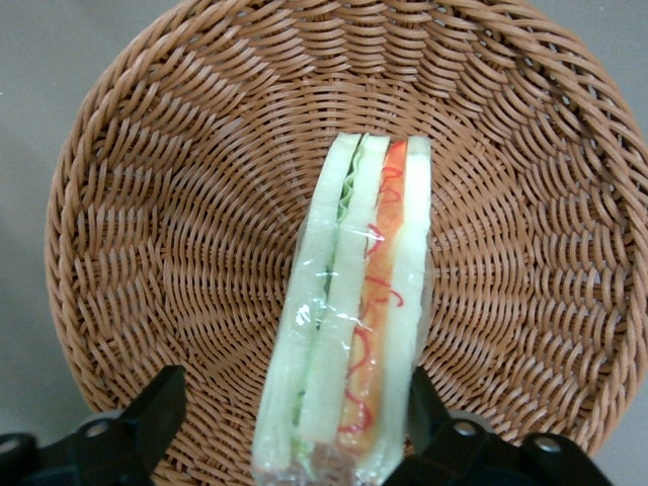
For the sandwich at <353, 333> versus the basket at <152, 233>, closer to the camera is the sandwich.
Looking through the camera, pixel <381, 90> is about 20.7 cm away.
In this image, the depth of pixel <101, 34> is roughly 22.3 cm.
The z-distance from the camera to pixel <417, 456> is 8.9 cm.
From the viewpoint of this photo, pixel <42, 108> is 23.4 cm away.
The z-distance from the camera to pixel <329, 182> is 17.5 cm.
Along the camera's viewing axis, pixel <433, 243> is 22.0 cm out.
